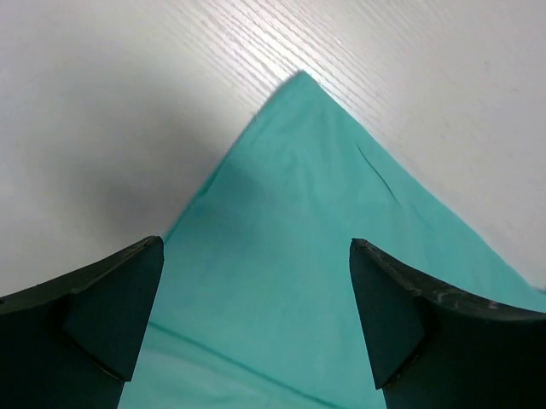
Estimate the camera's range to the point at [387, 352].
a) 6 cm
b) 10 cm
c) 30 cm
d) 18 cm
b)
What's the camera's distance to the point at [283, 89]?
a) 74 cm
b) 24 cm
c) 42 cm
b)
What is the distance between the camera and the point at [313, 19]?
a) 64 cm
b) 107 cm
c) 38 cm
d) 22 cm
d)
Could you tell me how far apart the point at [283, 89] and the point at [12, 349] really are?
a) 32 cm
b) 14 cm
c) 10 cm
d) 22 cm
d)
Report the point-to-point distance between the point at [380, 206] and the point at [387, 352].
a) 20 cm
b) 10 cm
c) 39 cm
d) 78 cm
a)
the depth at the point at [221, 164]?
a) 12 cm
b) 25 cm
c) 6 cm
b)
